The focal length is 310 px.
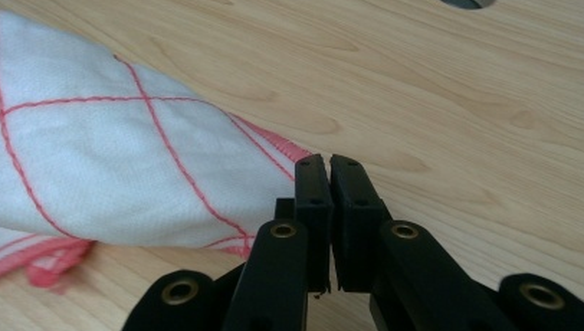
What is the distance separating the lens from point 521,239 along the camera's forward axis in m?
0.142

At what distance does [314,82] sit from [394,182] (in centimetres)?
7.6

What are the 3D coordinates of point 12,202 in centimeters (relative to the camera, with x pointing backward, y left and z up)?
(-9.9, 8.9, -1.2)

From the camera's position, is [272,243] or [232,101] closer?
[272,243]

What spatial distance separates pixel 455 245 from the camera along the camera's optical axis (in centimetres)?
14.0

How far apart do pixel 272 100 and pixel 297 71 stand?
27 mm

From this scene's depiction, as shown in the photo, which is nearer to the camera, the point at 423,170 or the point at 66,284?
the point at 66,284

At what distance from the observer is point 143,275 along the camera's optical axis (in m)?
0.134

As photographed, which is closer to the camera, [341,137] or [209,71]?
[341,137]

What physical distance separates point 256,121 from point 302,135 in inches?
1.07

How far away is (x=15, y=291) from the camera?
0.430 ft

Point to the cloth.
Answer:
(112,161)

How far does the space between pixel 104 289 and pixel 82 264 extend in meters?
0.016

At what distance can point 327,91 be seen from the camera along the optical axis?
0.606ft

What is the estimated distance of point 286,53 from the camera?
20.0 centimetres

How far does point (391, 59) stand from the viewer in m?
0.198

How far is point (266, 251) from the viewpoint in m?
0.065

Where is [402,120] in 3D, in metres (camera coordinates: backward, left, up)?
(-0.175, -0.062, 0.025)
